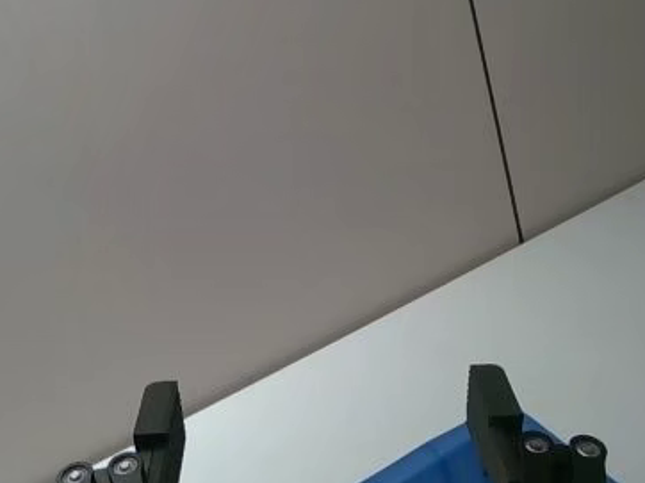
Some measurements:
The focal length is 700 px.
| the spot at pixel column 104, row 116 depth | 19.4 inches |
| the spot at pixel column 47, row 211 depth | 19.4 inches |
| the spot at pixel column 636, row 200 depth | 28.1 inches |
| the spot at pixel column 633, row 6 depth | 26.6 inches |
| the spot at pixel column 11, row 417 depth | 20.6 inches |
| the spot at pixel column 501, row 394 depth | 6.7 inches |
